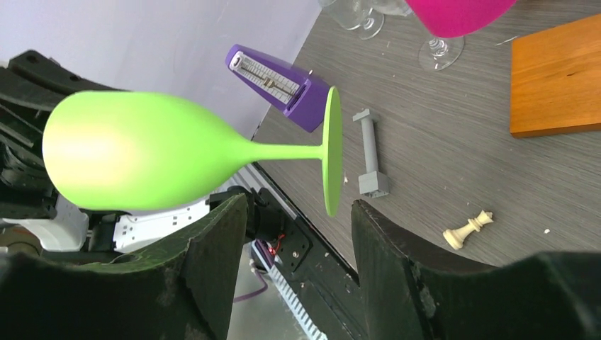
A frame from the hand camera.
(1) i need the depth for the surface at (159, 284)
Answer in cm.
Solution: About 6.2 cm
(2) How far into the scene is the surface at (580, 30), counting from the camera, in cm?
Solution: About 31.8 cm
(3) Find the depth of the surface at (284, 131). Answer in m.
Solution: About 0.682 m
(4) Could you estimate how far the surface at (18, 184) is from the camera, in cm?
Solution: About 30.6 cm
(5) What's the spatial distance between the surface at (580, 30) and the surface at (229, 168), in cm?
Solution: About 38.8 cm
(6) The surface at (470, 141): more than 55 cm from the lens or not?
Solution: No
